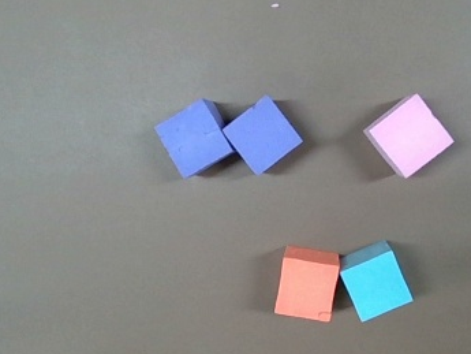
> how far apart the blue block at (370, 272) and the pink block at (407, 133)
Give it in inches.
5.8 in
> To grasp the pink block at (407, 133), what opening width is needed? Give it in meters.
0.064 m
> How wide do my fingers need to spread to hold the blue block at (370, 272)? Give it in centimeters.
5.8 cm
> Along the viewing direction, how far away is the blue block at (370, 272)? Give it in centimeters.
54.9 cm
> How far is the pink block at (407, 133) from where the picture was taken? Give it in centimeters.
53.0 cm
